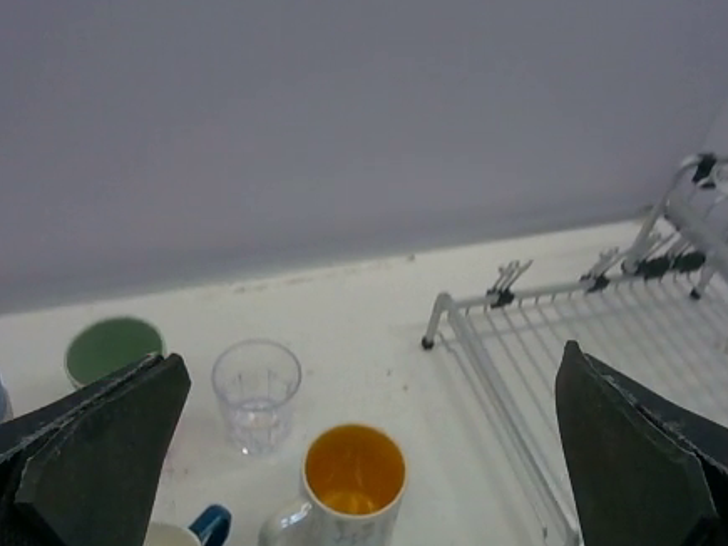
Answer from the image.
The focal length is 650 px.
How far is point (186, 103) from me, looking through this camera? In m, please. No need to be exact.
0.68m
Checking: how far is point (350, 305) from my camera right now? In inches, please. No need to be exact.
32in
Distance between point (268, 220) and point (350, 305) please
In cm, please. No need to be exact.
15cm
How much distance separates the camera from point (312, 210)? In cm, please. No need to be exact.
83cm
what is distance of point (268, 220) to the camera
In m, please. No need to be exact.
0.82m
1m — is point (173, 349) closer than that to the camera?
yes
